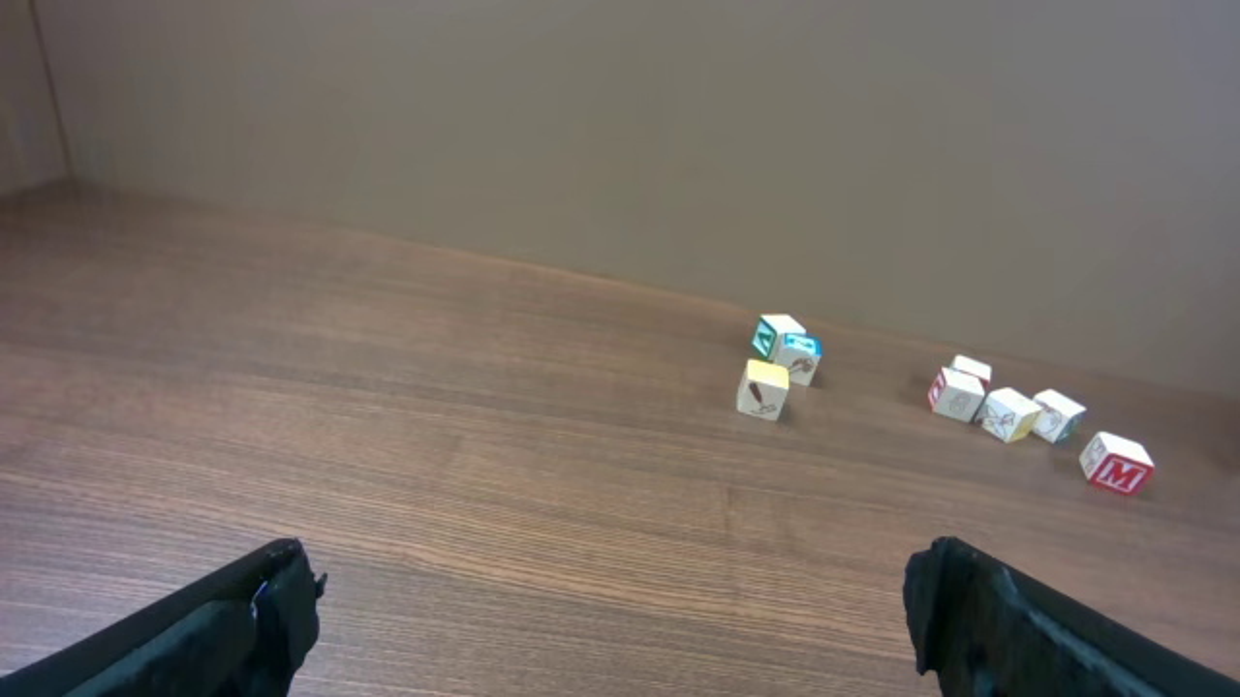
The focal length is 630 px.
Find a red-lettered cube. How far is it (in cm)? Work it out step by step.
Location: (1116, 465)
Edge pixels: (1109, 488), (1125, 440)
Apparent size = √((1125 - 1109)² + (488 - 440)²) = 51 px
Physical size ≈ 3.8 cm
Depth = focal length × physical size / apparent size = 630 × 3.8 / 51 = 46.9 cm
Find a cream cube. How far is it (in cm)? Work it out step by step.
Location: (764, 380)
Edge pixels: (756, 414), (770, 364)
Apparent size = √((770 - 756)² + (414 - 364)²) = 52 px
Physical size ≈ 3.9 cm
Depth = focal length × physical size / apparent size = 630 × 3.9 / 52 = 47.2 cm
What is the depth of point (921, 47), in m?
0.517
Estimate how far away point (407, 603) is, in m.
0.280
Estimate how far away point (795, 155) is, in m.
0.568
